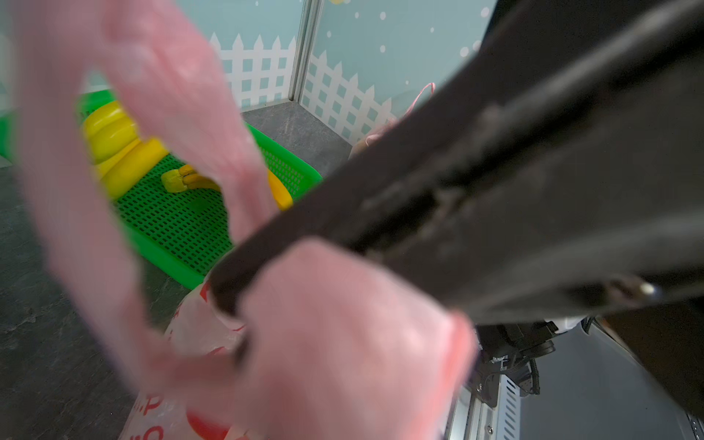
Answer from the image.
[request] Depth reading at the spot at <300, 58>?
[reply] 75.6 cm
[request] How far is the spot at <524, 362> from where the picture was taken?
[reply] 45.3 cm
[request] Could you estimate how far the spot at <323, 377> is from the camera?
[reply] 4.1 cm
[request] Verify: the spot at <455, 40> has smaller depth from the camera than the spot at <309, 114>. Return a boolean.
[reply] true
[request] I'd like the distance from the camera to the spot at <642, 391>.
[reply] 54.2 cm
